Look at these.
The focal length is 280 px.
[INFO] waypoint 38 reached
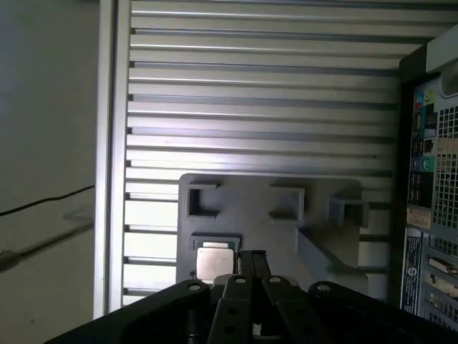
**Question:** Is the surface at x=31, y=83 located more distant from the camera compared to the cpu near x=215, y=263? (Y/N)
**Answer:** Y

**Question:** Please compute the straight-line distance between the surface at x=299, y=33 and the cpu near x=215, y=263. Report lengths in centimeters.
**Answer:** about 28.9 centimetres

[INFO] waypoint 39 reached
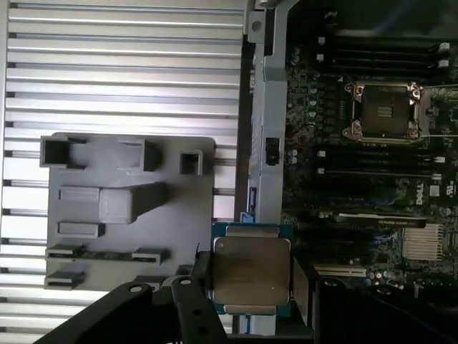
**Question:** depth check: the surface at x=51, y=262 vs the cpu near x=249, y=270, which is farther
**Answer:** the surface at x=51, y=262

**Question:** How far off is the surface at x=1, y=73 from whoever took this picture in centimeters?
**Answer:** about 37.9 centimetres

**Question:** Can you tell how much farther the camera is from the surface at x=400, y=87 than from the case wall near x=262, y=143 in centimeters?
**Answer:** about 14.5 centimetres

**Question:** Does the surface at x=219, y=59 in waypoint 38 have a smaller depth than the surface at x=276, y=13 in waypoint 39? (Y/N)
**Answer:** N

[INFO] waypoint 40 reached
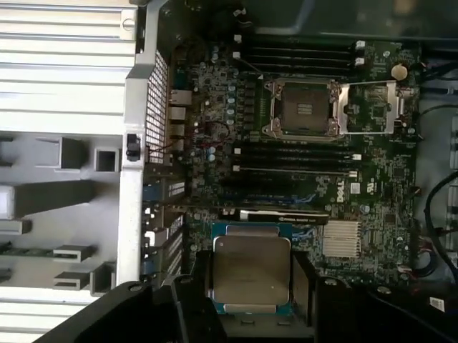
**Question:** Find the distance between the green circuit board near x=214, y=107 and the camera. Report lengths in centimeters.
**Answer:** about 35.2 centimetres

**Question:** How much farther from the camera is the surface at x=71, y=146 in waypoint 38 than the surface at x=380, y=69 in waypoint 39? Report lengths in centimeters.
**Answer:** 83.9 centimetres

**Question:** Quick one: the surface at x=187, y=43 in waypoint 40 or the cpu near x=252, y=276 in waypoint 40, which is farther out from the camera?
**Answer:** the surface at x=187, y=43 in waypoint 40

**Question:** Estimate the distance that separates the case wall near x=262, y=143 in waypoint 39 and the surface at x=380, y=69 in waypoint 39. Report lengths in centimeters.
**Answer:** about 24.5 centimetres

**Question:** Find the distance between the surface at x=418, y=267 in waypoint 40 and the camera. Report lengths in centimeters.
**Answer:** about 35.5 centimetres

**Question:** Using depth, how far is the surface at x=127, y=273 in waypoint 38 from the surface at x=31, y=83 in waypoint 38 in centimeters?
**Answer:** about 120.5 centimetres

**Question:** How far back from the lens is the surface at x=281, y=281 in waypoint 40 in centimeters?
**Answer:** about 15.6 centimetres

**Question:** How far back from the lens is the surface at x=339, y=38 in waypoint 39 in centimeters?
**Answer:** about 34.8 centimetres

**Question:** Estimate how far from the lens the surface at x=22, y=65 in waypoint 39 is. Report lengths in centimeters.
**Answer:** about 37.9 centimetres

